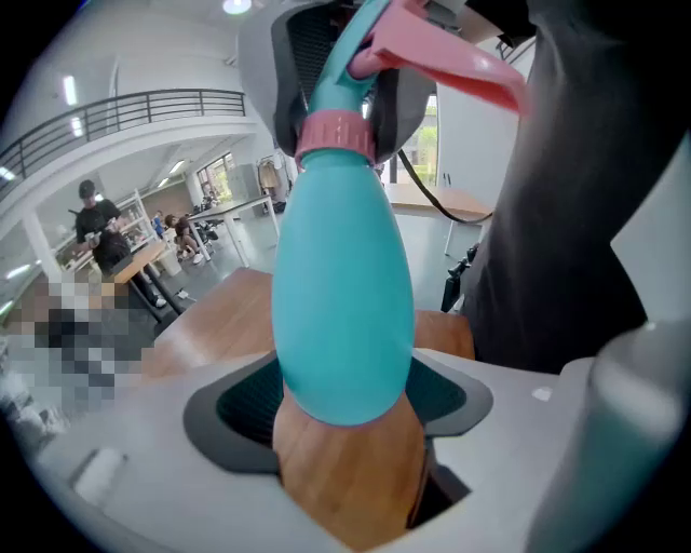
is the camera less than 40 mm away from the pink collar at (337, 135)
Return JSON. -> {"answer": false}
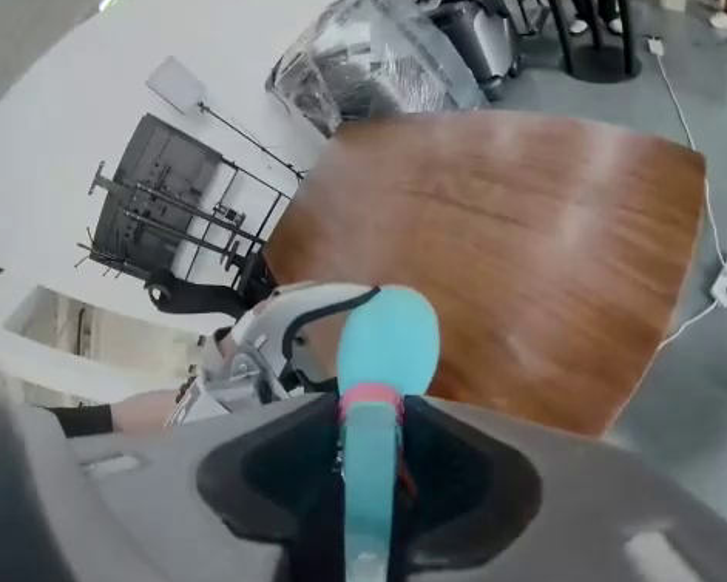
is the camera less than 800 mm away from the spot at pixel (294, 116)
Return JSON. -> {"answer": false}
